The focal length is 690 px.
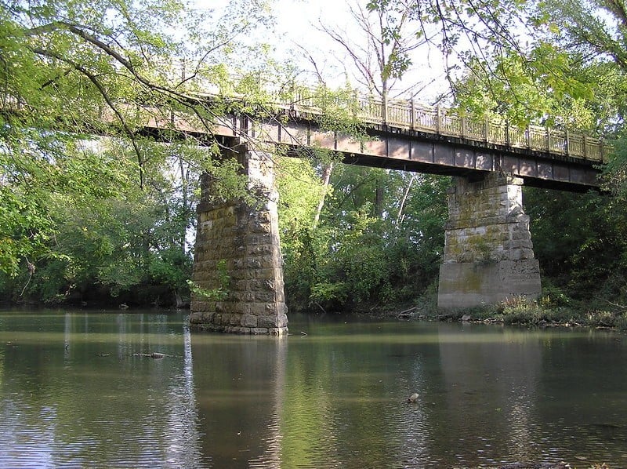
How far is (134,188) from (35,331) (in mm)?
12290

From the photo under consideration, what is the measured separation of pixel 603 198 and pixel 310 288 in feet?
51.7

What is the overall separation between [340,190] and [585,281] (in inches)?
1132

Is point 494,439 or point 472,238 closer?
point 494,439

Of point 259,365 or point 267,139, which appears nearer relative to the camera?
point 259,365

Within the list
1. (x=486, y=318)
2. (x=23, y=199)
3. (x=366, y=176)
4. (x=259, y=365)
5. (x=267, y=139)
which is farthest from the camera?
(x=366, y=176)

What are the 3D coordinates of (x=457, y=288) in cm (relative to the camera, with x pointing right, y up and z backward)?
(635, -237, -3027)

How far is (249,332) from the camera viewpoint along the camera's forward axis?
69.3 ft

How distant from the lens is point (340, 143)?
23.9 m

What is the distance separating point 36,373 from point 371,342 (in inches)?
366

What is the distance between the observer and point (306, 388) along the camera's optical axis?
10.5 metres

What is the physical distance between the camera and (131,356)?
15242 millimetres

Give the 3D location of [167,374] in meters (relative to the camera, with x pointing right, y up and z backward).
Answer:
(-2.60, -2.49, -12.19)

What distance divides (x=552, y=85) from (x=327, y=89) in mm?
14557

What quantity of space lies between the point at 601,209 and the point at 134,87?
24432mm

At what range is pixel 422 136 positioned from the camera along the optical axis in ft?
86.6

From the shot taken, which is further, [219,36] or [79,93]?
[219,36]

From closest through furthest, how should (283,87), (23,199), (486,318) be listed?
(23,199)
(283,87)
(486,318)

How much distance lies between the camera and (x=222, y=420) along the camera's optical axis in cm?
808

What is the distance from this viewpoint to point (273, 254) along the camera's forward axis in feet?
69.6

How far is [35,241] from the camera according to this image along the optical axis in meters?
11.1

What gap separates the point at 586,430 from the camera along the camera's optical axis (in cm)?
743

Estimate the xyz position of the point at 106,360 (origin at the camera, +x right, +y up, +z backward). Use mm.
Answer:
(-4367, -2660, -14492)
